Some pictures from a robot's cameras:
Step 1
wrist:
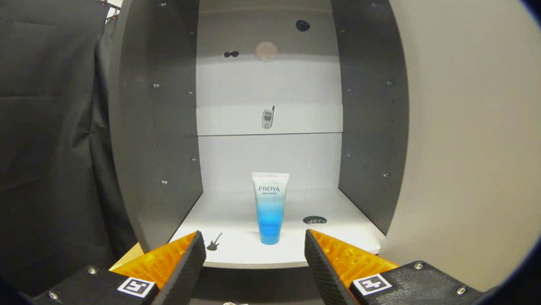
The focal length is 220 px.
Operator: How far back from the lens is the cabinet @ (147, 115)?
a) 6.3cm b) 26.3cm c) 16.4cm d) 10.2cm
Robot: b
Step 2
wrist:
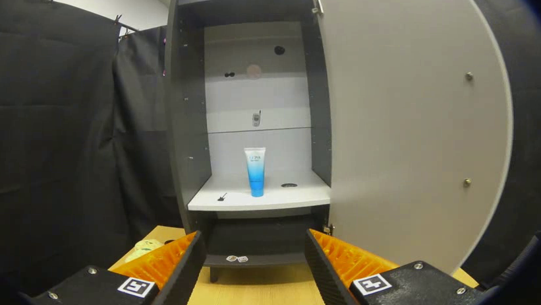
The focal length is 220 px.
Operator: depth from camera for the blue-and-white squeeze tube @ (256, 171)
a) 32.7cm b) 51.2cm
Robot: b
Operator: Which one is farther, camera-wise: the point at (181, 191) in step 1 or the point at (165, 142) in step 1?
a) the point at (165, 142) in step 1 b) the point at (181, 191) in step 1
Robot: b
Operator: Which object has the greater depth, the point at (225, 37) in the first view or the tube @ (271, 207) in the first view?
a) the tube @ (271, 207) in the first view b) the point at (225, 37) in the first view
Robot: b
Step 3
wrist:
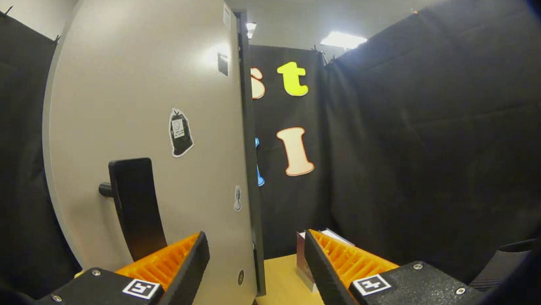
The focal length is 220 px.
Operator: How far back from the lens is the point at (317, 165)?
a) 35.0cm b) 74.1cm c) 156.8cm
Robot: c
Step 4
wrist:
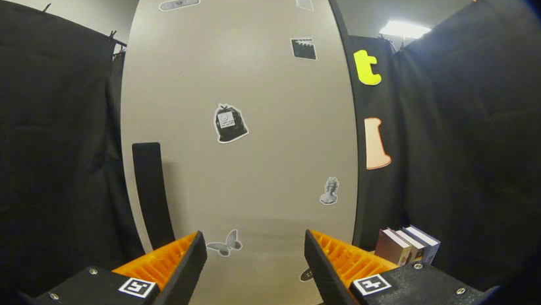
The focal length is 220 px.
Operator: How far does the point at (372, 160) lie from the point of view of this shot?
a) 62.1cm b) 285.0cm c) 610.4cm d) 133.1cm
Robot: d
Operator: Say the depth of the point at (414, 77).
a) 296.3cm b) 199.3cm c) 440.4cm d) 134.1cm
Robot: d
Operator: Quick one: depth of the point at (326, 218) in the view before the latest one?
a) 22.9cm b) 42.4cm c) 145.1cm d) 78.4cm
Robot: c
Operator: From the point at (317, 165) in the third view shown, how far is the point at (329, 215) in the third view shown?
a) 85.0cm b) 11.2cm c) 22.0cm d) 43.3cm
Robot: d
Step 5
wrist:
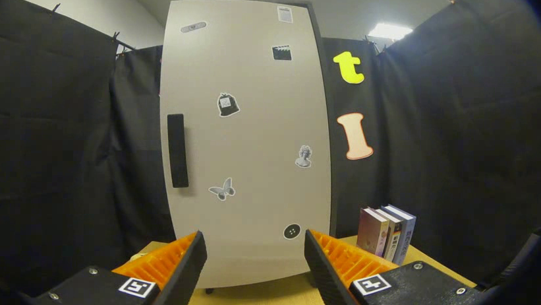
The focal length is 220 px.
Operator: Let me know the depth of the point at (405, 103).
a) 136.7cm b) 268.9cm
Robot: a
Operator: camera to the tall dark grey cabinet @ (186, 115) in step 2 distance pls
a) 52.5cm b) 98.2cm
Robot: a
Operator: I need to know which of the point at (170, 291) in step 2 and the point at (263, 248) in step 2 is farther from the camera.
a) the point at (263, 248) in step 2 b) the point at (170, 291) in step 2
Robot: a
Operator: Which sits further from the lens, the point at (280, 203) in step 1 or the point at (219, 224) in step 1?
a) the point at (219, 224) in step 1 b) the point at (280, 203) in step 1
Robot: a
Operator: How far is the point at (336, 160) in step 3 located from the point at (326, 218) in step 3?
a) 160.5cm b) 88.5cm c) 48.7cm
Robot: c
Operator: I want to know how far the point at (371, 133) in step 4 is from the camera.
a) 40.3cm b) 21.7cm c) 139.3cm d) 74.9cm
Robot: c
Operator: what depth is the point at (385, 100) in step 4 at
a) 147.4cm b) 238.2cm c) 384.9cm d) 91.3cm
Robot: a
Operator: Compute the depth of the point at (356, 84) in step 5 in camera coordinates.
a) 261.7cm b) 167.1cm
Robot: b
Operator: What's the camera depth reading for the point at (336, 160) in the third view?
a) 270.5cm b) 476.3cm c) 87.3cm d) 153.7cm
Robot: d
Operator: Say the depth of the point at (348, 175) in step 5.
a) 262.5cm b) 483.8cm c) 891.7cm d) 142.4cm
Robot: d
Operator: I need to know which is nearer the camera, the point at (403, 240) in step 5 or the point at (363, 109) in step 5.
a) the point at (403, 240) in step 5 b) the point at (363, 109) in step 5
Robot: a
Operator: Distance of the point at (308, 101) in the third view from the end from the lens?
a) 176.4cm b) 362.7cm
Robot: a
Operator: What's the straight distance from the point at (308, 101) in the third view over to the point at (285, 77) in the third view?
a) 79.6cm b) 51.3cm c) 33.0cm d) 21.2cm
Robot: c
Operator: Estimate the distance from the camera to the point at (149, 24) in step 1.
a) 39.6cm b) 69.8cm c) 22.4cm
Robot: c
